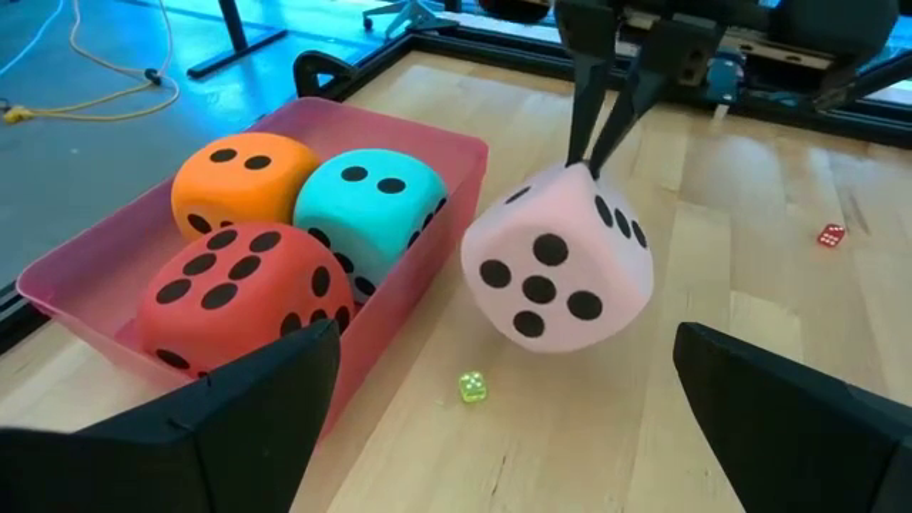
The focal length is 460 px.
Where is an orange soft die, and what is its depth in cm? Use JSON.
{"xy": [238, 180], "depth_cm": 28.1}
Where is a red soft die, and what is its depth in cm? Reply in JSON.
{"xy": [254, 282], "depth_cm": 21.0}
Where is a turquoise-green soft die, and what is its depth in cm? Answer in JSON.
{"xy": [372, 198], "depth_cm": 27.7}
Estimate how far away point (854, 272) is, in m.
0.354
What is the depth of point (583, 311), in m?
0.226
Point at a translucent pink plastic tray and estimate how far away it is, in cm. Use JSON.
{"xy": [83, 284], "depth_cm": 29.2}
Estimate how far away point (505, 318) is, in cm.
25.2
